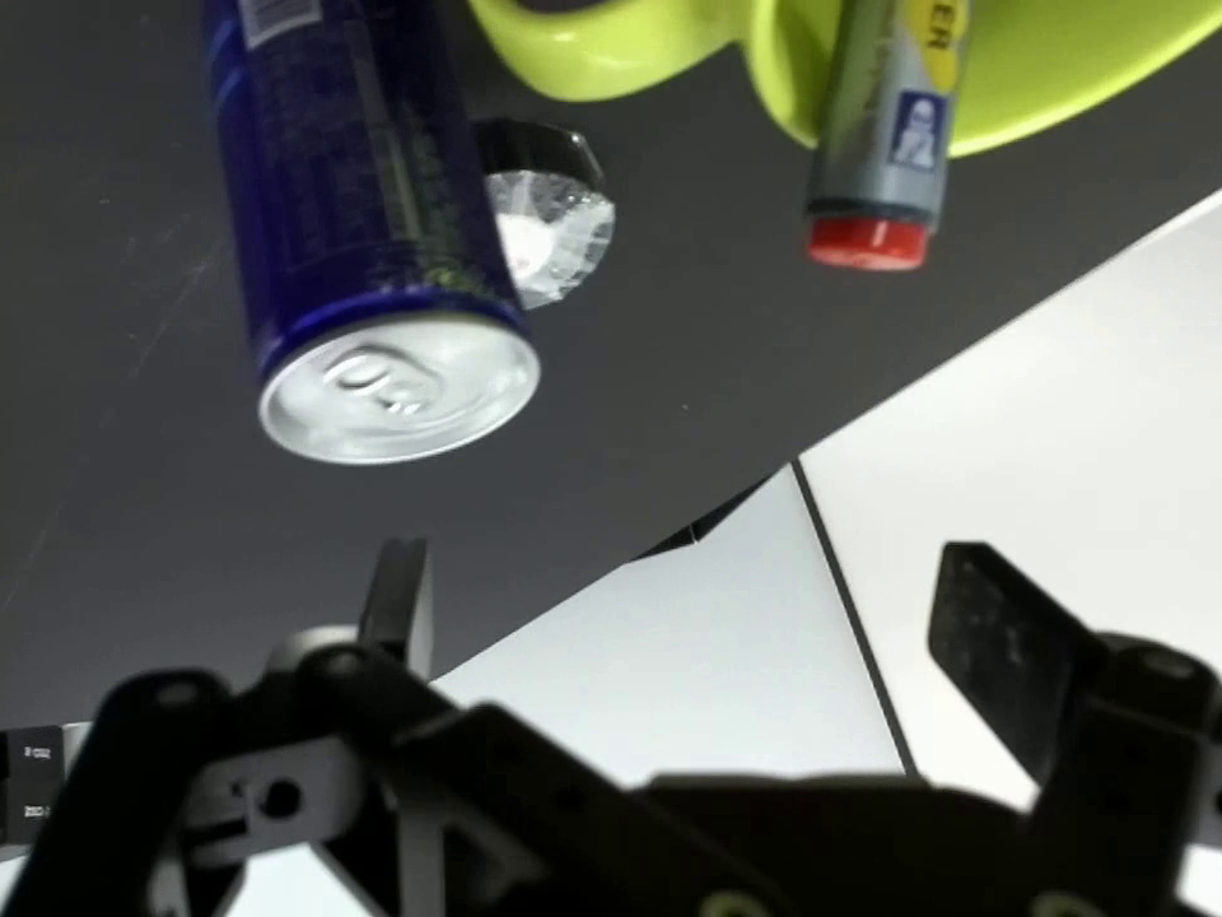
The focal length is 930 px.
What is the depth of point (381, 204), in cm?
16.7
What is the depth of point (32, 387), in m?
0.334
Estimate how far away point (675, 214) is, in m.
0.326
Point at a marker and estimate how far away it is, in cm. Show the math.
Pixel: (881, 126)
Edge pixels: (821, 122), (950, 140)
Span in the image = √((950 - 821)² + (140 - 122)²) = 130 px
Physical span ≈ 1.9 cm
Depth = focal length · physical span / span in the image = 930 · 1.9 / 130 = 13.6 cm
